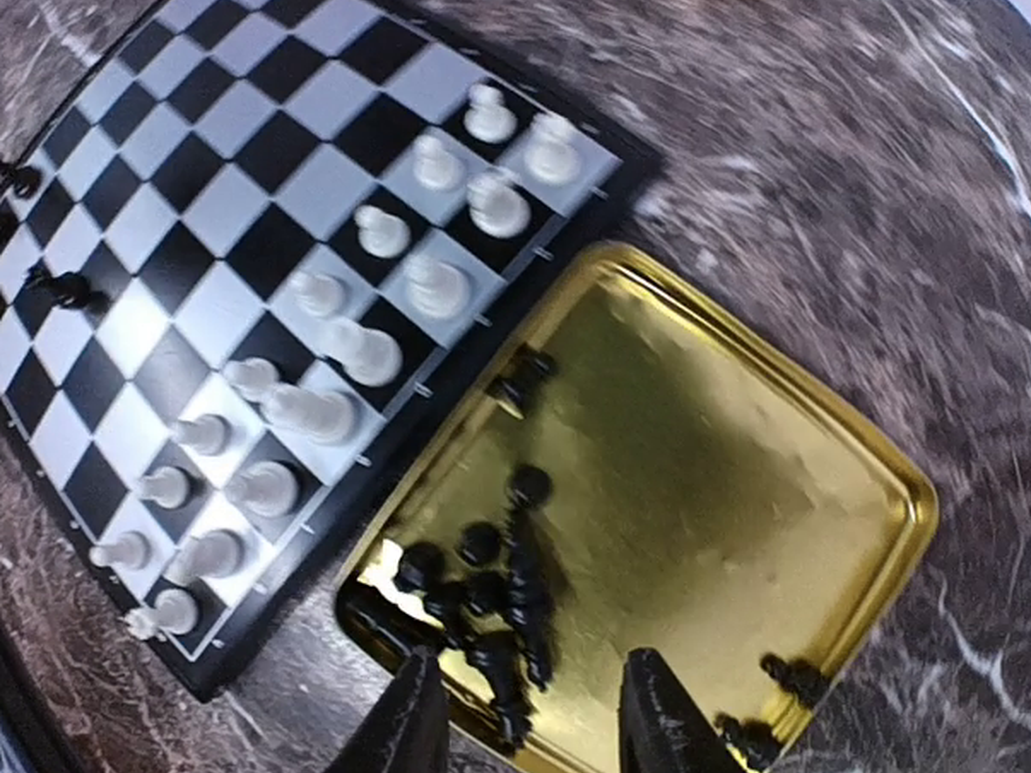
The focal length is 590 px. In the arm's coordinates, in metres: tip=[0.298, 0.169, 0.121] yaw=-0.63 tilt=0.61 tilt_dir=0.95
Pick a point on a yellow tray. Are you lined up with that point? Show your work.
Yellow tray: at (730, 519)
Going straight down, the gripper lands at: (536, 581)
Offset right in the picture: about 0.071 m
Offset up in the picture: about 0.018 m
Picture right, in the arm's axes = (cos(yaw), sin(yaw)) = (cos(-0.63), sin(-0.63)) = (0.808, -0.589)
Picture up, in the arm's axes = (-sin(yaw), cos(yaw)) = (0.589, 0.808)
Move = offset right * picture right + offset up * picture up = 0.071 * (0.808, -0.589) + 0.018 * (0.589, 0.808) = (0.068, -0.027) m
Target = tip + move = (0.298, 0.169) + (0.068, -0.027) = (0.366, 0.142) m
Distance to move = sqrt(0.068^2 + (-0.027)^2) = 0.073 m
Lined up (within 0.02 m)? 0.073 >= 0.02, so no
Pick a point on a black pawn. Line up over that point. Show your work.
Black pawn: at (481, 541)
Going straight down, the gripper lands at: (536, 581)
Offset right in the picture: about -0.019 m
Offset up in the picture: about 0.013 m
Picture right, in the arm's axes = (cos(yaw), sin(yaw)) = (cos(-0.63), sin(-0.63)) = (0.808, -0.589)
Picture up, in the arm's axes = (-sin(yaw), cos(yaw)) = (0.589, 0.808)
Move = offset right * picture right + offset up * picture up = -0.019 * (0.808, -0.589) + 0.013 * (0.589, 0.808) = (-0.008, 0.022) m
Target = tip + move = (0.298, 0.169) + (-0.008, 0.022) = (0.290, 0.191) m
Distance to move = sqrt((-0.008)^2 + 0.022^2) = 0.023 m
Lined up before the move (within 0.02 m)? 0.023 >= 0.02, so no
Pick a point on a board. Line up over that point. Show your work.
Board: at (260, 108)
Going straight down, the gripper lands at: (536, 581)
Offset right in the picture: about -0.117 m
Offset up in the picture: about 0.187 m
Picture right, in the arm's axes = (cos(yaw), sin(yaw)) = (cos(-0.63), sin(-0.63)) = (0.808, -0.589)
Picture up, in the arm's axes = (-sin(yaw), cos(yaw)) = (0.589, 0.808)
Move = offset right * picture right + offset up * picture up = -0.117 * (0.808, -0.589) + 0.187 * (0.589, 0.808) = (0.016, 0.220) m
Target = tip + move = (0.298, 0.169) + (0.016, 0.220) = (0.314, 0.389) m
Distance to move = sqrt(0.016^2 + 0.220^2) = 0.221 m
Lined up before the move (within 0.02 m)? 0.221 >= 0.02, so no
